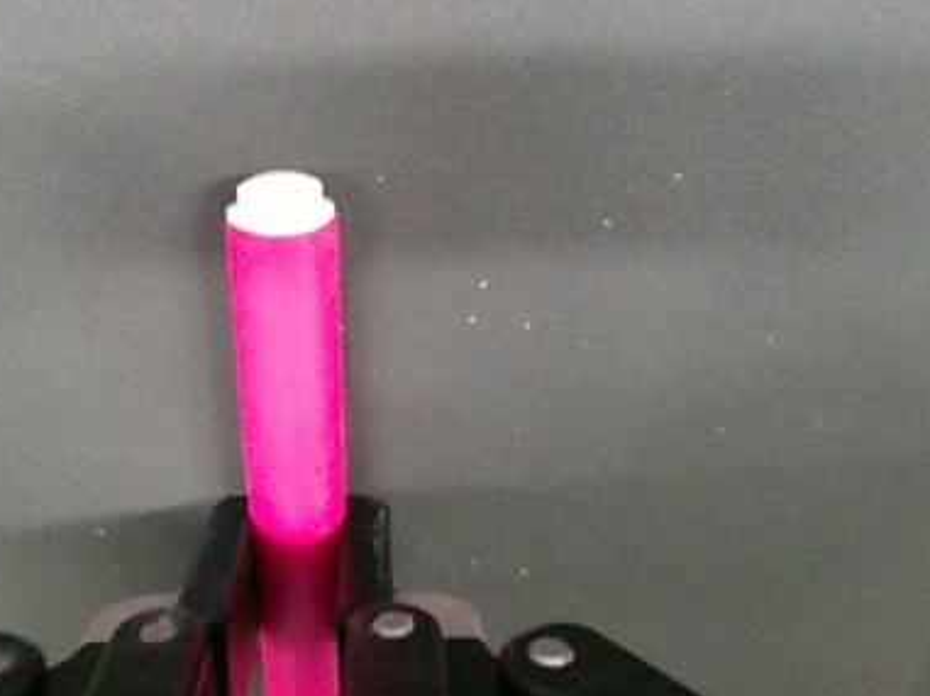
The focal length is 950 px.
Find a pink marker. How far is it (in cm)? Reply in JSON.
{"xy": [291, 379], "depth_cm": 13.1}
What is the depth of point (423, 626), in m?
0.122
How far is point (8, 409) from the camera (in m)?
0.152
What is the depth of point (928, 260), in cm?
15.3
